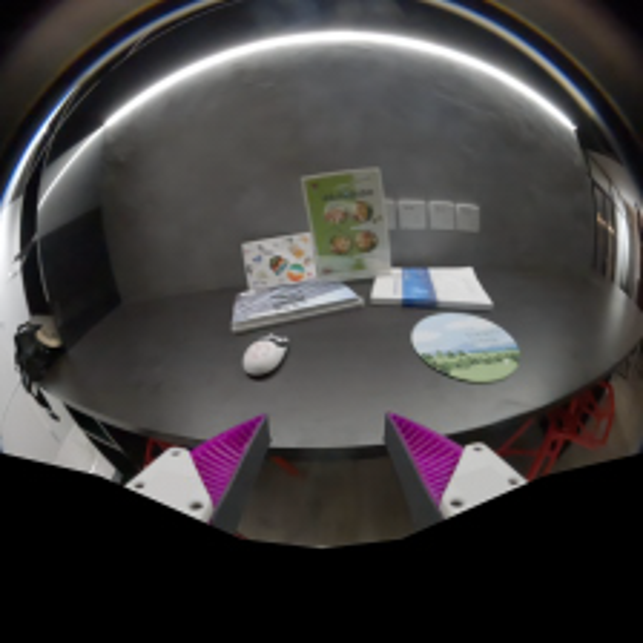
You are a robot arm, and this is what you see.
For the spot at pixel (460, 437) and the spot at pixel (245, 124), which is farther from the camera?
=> The more distant is the spot at pixel (245, 124).
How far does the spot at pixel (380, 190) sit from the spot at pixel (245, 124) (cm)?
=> Roughly 47.6 cm in a straight line.
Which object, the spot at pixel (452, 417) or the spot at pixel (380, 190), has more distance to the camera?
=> It would be the spot at pixel (380, 190).
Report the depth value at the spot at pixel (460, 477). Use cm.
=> It's 7.1 cm away.
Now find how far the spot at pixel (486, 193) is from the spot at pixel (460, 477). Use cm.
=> Roughly 90.3 cm in a straight line.
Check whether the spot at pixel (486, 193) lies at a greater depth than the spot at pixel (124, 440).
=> no
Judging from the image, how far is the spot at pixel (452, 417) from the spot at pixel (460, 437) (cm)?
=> Looks like 3.0 cm.
